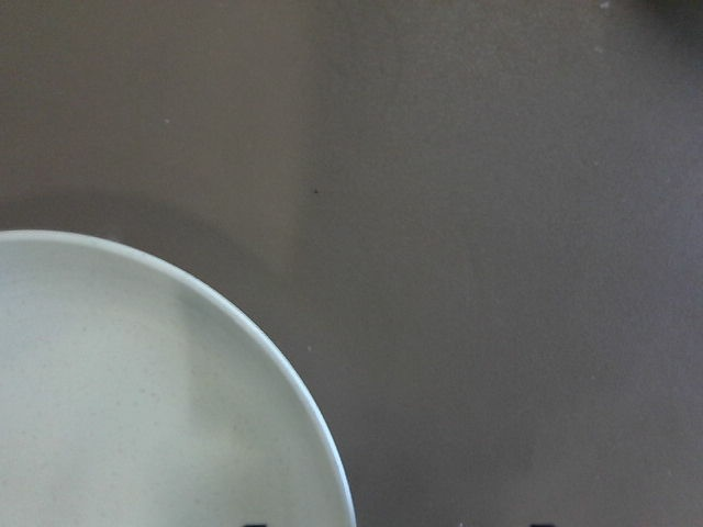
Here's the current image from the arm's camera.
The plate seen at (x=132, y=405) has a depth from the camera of 178 millimeters.
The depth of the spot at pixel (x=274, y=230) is 177 millimeters.
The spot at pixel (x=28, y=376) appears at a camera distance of 177 millimeters.
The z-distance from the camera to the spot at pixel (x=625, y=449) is 173 millimeters.
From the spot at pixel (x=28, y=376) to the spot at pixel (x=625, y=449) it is 208 millimeters.
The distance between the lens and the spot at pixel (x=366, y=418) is 178 millimeters.
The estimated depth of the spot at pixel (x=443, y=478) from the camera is 178 millimeters.
